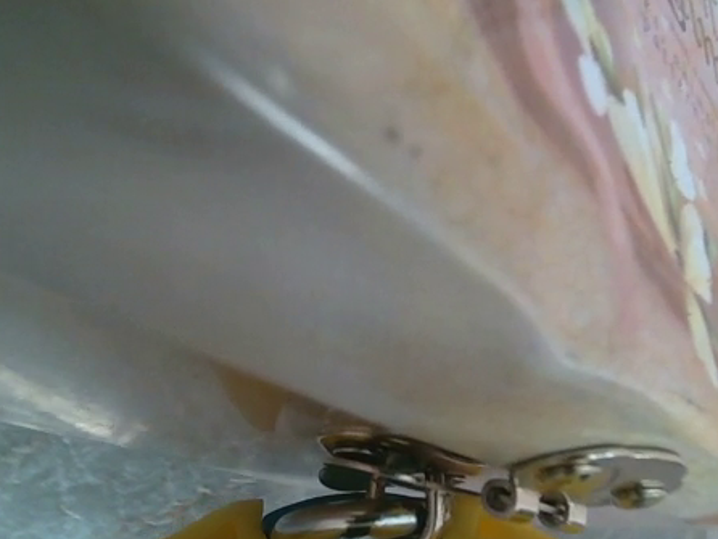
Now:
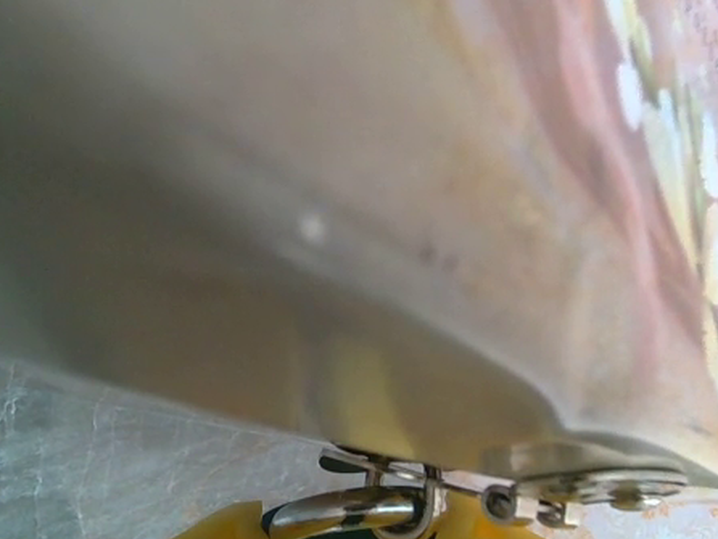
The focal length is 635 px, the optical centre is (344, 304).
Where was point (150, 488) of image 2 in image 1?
out of view
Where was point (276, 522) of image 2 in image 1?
on the gripper
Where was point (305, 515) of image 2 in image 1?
on the gripper
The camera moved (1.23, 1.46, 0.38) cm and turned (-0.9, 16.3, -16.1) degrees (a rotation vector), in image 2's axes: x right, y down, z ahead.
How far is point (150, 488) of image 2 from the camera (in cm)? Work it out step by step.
In image 1: out of view, so can't triangulate
Depth by eye ≈ 24.2 cm
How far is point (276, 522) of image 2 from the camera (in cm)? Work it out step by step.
In image 1: it moves with the camera, so can't triangulate
Depth by eye ≈ 8.2 cm
